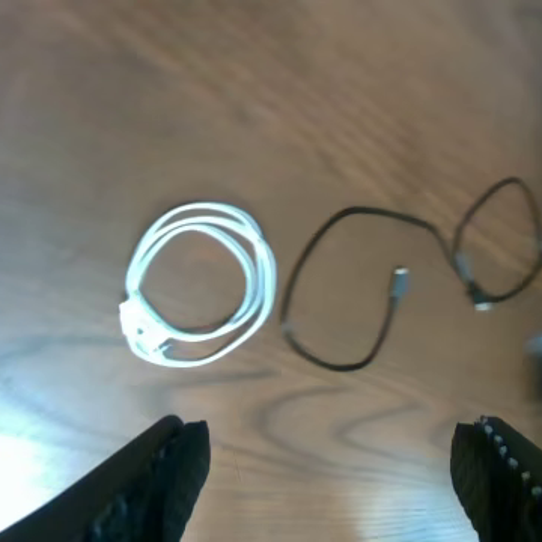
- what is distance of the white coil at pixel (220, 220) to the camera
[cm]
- 37.4 centimeters
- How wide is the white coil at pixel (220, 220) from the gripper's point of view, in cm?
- 11.7 centimeters
